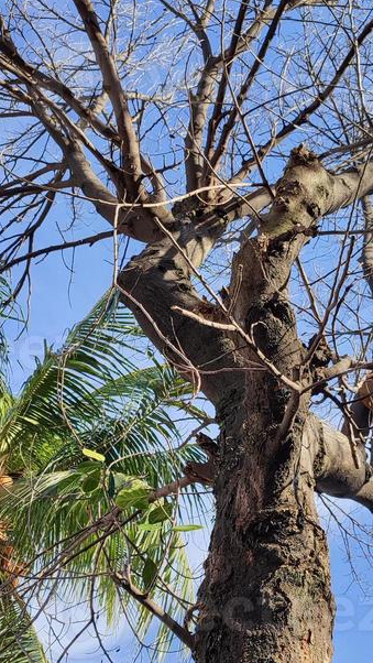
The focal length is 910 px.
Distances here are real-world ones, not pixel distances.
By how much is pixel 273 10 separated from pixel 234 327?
244cm

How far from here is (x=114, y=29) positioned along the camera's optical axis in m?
3.95

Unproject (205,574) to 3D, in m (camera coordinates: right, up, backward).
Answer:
(0.04, -0.59, -2.17)

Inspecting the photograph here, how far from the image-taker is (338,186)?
2.96 metres

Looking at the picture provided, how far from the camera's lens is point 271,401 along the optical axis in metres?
2.23

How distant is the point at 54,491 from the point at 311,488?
2.96 metres

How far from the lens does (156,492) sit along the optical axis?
7.91 feet

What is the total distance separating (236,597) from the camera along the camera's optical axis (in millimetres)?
1982

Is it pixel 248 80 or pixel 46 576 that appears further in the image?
pixel 248 80

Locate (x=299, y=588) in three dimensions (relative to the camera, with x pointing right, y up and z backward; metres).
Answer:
(0.25, -0.57, -1.97)

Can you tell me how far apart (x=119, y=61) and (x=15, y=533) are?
3.07 m

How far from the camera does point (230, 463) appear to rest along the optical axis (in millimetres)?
2340

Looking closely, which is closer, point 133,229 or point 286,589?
point 286,589

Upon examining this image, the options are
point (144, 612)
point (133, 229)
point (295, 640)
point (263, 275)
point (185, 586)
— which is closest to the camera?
point (295, 640)

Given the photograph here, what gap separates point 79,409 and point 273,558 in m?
5.12

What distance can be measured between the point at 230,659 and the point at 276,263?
1.13 meters

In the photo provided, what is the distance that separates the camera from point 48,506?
16.6 feet

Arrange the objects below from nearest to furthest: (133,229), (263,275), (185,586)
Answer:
(263,275) → (133,229) → (185,586)

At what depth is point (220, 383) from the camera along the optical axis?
2.60 metres

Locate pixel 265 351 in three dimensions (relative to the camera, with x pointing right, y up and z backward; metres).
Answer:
(0.21, -0.05, -2.34)

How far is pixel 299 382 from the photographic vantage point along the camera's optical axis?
2.04 m

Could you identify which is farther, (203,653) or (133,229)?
(133,229)

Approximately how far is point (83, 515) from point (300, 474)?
3.54 m
